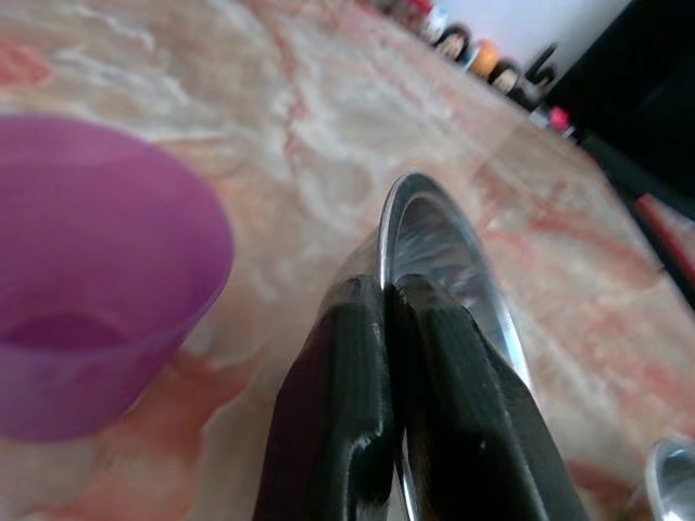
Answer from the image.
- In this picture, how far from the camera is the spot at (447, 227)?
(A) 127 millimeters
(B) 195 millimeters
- (B)
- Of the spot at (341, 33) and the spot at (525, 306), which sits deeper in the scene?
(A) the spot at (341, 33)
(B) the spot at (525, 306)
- (A)
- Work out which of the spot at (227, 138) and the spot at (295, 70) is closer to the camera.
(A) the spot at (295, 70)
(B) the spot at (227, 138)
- (B)
